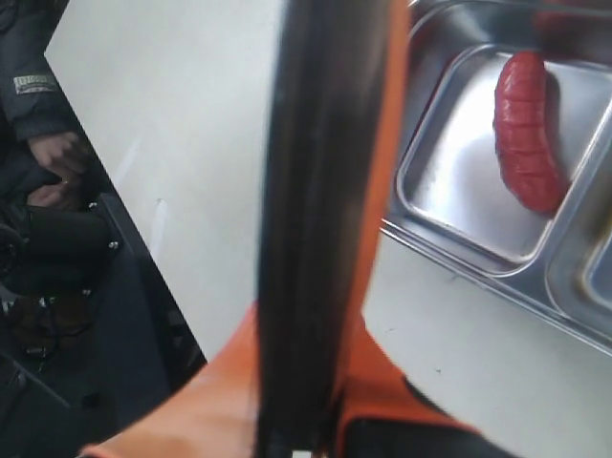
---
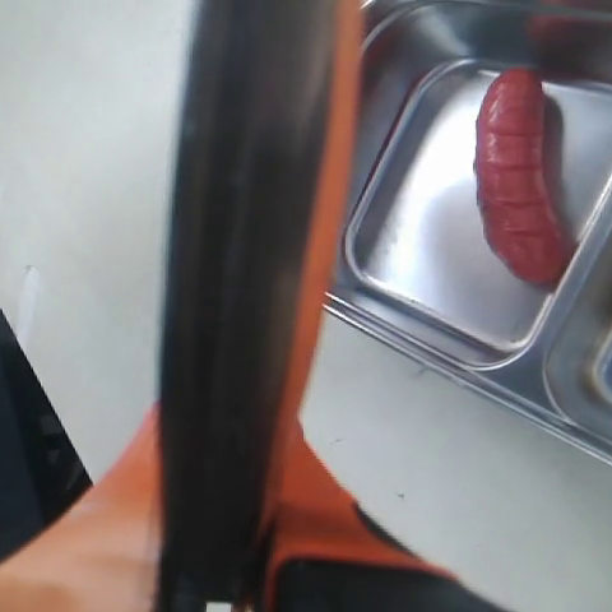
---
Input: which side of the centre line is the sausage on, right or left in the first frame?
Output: right
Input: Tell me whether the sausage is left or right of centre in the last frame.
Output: right
